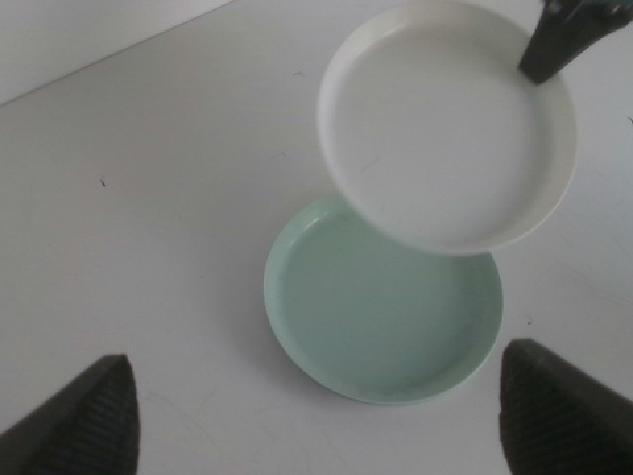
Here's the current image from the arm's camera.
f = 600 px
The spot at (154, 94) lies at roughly 634mm from the camera.
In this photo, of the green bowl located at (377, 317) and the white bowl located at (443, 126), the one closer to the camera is the white bowl.
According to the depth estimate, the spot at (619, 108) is 631mm from the camera.
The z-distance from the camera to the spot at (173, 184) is 570mm.
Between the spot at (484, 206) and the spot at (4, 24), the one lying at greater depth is the spot at (4, 24).
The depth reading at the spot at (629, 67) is 669mm.
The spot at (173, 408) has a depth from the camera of 439mm.
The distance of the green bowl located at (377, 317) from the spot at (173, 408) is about 174mm.
